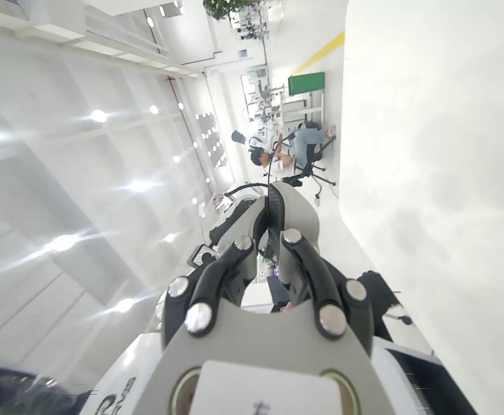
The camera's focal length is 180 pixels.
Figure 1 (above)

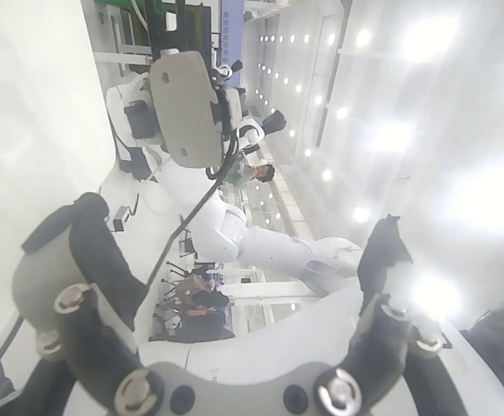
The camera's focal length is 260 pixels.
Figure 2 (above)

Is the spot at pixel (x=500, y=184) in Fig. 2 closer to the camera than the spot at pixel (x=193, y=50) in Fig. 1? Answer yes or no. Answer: Yes.
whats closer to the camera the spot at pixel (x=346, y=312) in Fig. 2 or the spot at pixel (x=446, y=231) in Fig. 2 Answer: The spot at pixel (x=346, y=312) in Fig. 2.
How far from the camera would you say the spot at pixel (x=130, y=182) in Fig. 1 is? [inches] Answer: ~153.7 inches.
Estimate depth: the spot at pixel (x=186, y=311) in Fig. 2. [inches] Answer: ~154.4 inches.
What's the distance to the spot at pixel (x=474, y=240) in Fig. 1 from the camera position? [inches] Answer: ~7.9 inches.
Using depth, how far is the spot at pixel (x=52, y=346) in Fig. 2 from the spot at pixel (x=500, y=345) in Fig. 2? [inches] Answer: ~23.1 inches.
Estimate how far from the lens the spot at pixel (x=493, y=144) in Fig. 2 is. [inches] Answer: ~147.5 inches.
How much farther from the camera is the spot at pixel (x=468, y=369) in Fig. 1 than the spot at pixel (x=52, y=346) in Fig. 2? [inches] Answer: 5.8 inches.
